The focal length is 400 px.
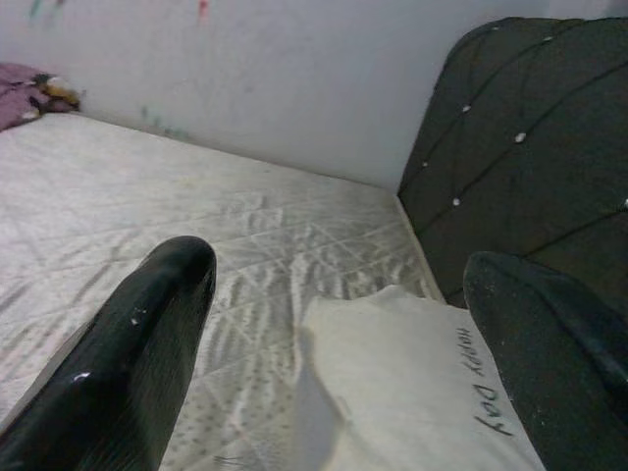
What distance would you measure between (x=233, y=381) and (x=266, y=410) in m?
0.06

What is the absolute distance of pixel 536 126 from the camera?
0.66 metres

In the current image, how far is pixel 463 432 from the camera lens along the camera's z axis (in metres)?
0.35

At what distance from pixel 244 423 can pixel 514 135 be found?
0.65 meters

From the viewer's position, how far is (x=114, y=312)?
0.217 ft

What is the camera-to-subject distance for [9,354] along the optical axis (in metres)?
0.49

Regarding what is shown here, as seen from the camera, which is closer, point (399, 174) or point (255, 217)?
point (255, 217)

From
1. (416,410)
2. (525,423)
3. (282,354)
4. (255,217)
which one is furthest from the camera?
(255,217)

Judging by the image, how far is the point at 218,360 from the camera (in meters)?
0.56

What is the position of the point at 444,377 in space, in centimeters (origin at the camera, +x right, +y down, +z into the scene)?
(13.1, 14.8, 40.7)

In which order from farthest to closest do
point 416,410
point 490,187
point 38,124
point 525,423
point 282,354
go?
point 38,124, point 490,187, point 282,354, point 416,410, point 525,423

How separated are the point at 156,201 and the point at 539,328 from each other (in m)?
0.91

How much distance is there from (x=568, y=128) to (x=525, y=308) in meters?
0.63

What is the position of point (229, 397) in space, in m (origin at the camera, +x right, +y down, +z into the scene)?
(-0.115, 0.214, 0.514)

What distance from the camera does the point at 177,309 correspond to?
0.07 meters

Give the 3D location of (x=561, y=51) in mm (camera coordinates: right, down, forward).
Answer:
(413, -307, 664)

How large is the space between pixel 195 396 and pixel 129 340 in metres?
0.50

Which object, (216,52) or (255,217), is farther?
(216,52)

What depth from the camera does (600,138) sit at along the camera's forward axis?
0.52 metres

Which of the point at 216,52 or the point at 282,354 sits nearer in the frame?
the point at 282,354

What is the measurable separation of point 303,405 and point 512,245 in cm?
43.1

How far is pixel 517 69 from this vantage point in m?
0.76

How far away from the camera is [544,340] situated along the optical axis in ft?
0.24
